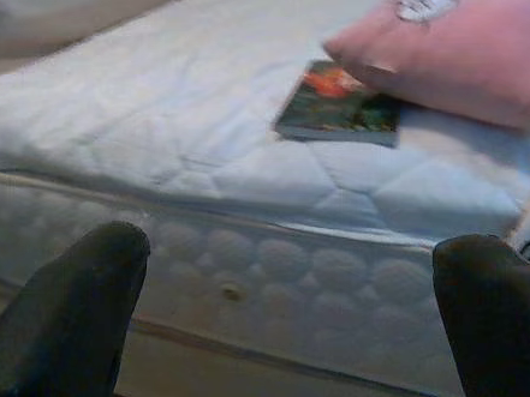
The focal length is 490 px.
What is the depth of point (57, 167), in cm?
64.5
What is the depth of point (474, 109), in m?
0.48
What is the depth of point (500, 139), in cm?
49.3
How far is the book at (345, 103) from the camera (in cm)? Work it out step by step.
Actual span ≈ 13.7 cm
Edges: (289, 97), (399, 109)
Span in pixels = √((399 − 289)² + (109 − 97)²) = 111 px
Depth = focal length × actual span ÷ span in pixels = 490 × 13.7 ÷ 111 = 60.5 cm
